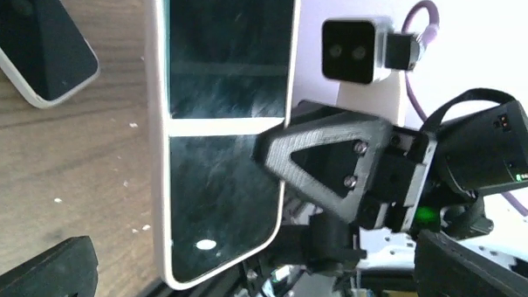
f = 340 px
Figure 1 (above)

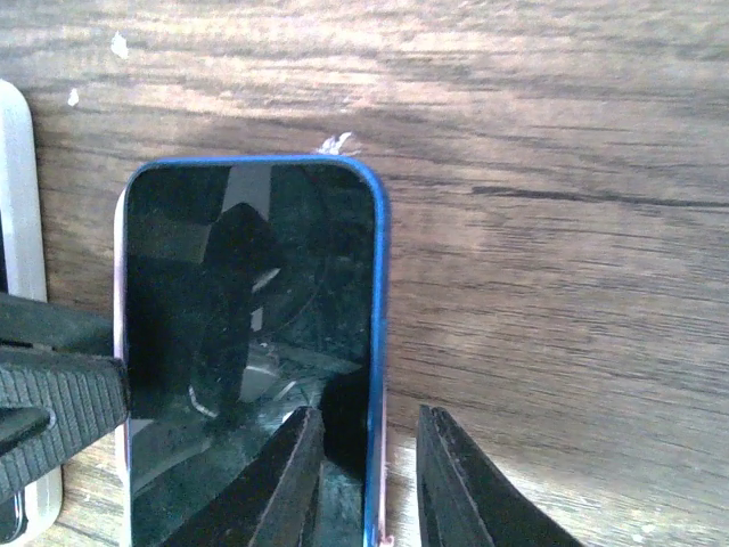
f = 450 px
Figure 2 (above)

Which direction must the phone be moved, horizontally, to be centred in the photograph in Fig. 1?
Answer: right
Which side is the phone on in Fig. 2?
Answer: left
